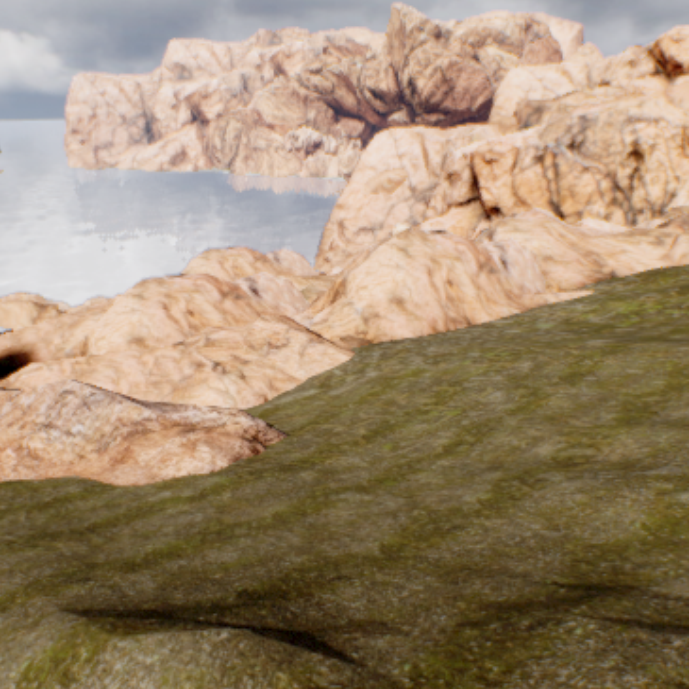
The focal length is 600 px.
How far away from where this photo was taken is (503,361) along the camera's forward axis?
78.2 ft

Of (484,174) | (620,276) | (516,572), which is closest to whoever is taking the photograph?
(516,572)

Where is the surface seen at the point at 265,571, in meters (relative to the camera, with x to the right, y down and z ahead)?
(-1.32, 3.71, 9.41)

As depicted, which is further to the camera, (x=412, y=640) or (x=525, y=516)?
(x=525, y=516)

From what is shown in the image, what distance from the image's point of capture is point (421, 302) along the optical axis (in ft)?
117

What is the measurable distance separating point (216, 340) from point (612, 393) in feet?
57.1

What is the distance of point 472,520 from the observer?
11550 mm

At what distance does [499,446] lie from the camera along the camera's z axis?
16299mm

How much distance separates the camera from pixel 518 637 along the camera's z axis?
6366 millimetres

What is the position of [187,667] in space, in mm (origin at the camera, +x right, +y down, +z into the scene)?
(-1533, 3152, 5454)

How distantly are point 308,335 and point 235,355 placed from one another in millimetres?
4438

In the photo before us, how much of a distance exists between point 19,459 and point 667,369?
20.6 m

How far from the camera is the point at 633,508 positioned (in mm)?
11002

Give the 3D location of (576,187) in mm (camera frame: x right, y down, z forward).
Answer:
(24568, -16407, 70729)

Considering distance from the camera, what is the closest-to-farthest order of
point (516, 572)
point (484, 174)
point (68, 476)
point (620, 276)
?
point (516, 572), point (68, 476), point (620, 276), point (484, 174)

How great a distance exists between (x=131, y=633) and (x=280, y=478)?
9572 mm

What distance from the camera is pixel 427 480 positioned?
47.9 feet

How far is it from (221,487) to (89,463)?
19.1 ft

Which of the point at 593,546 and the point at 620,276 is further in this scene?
the point at 620,276

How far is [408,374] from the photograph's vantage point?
82.4ft

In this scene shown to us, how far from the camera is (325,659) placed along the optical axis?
593 centimetres

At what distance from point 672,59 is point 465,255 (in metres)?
65.0

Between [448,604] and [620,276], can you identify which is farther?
[620,276]
